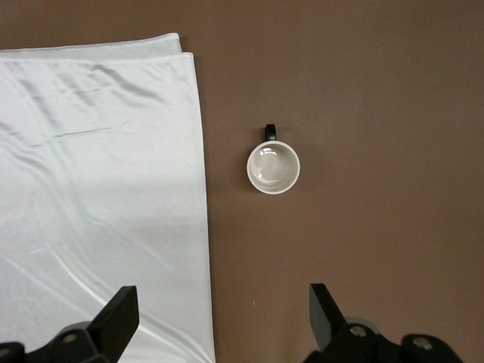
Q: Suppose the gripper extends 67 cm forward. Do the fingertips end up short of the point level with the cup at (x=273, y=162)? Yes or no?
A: No.
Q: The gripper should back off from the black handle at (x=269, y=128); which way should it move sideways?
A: Left.
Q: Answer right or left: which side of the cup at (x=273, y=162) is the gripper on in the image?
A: Left.
